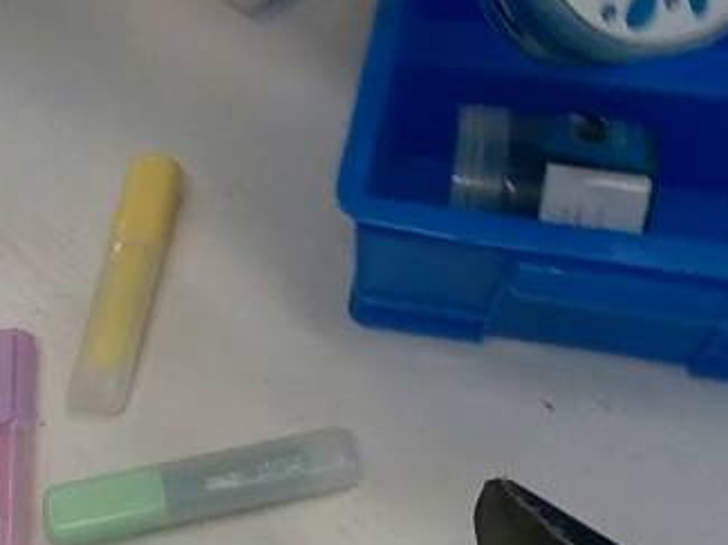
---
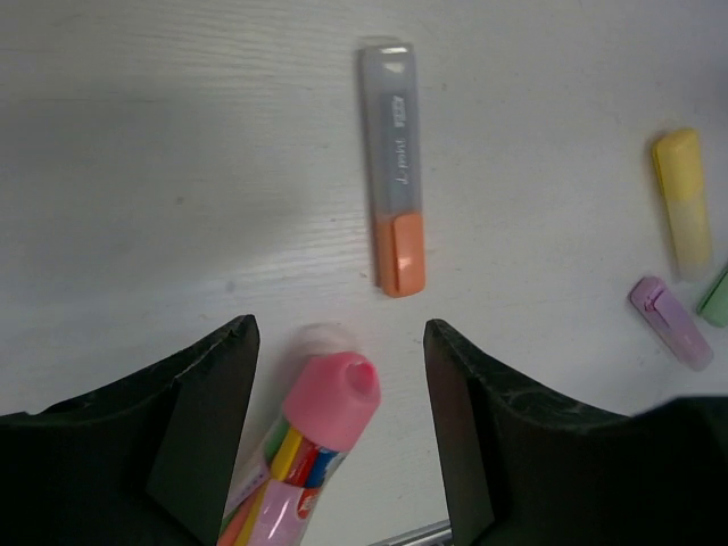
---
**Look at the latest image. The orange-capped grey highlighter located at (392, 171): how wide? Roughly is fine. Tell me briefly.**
24 millimeters wide.

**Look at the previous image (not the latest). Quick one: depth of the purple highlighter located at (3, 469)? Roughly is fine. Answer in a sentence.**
It's 336 millimeters away.

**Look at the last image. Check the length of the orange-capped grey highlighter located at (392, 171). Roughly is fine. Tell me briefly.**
Probably 116 millimeters.

